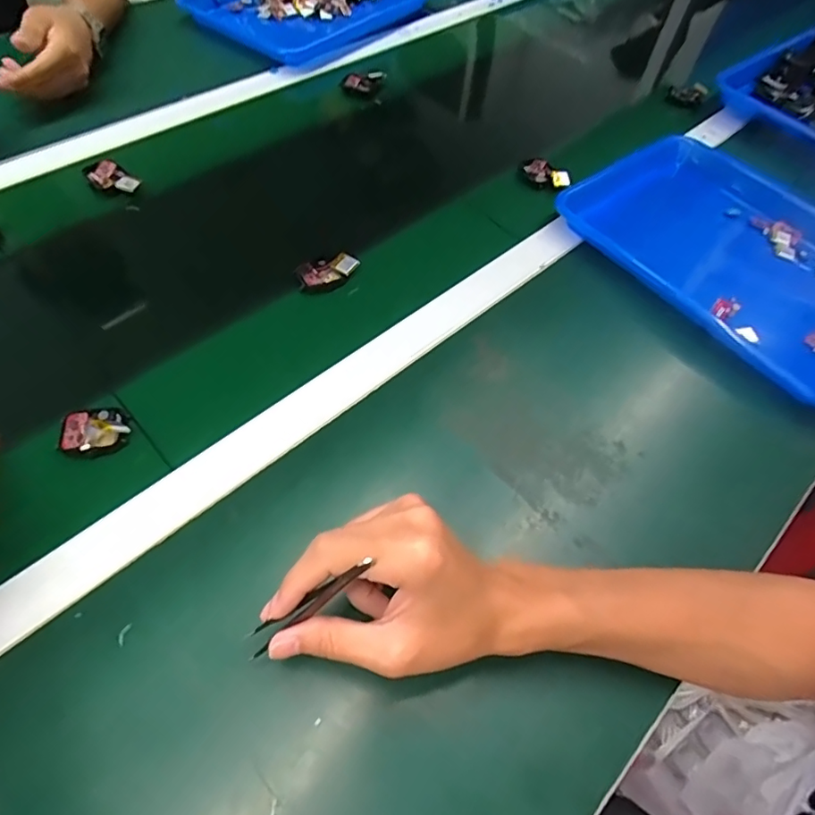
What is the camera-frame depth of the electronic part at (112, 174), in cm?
56.8
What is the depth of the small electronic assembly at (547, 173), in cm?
62.6
